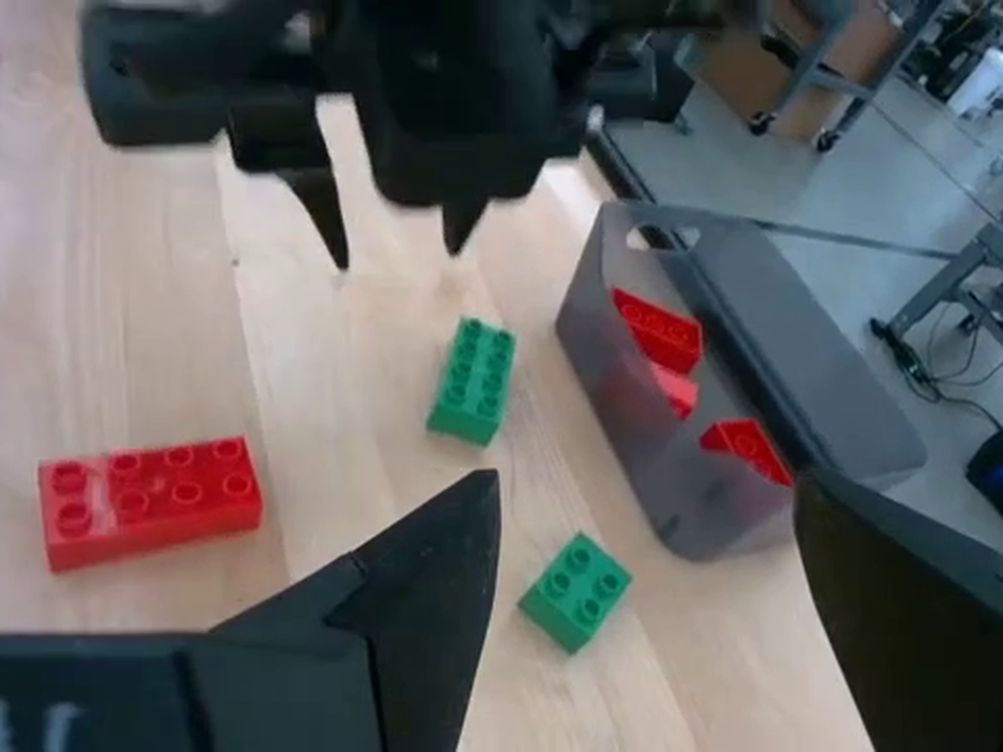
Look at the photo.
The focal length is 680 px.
(1) If the red block located at x=132, y=502 and the green block located at x=569, y=602 traded places, would the red block located at x=132, y=502 then be on the left or right of the green block located at x=569, y=602 in the photo?
A) right
B) left
Solution: A) right
(2) Turn the picture a full 360 degrees. Is the green block located at x=569, y=602 now to the right or left of the red block located at x=132, y=502?
A) right
B) left
Solution: A) right
(3) Does hugging the right side of the frame give less or more clearance from the gray bin located at x=782, y=374 than hugging the left side?
A) less
B) more
Solution: A) less
(4) If this photo were printed and then turned round through a full circle, which side would the gray bin located at x=782, y=374 be on, right or left?
A) right
B) left
Solution: A) right
